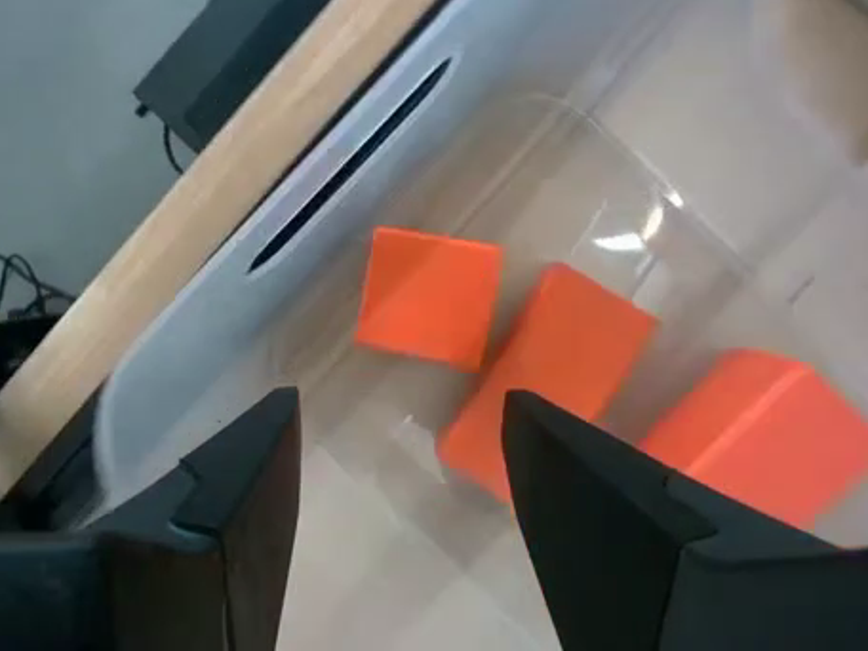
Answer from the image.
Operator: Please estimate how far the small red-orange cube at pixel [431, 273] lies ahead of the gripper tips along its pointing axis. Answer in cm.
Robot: around 4.3 cm
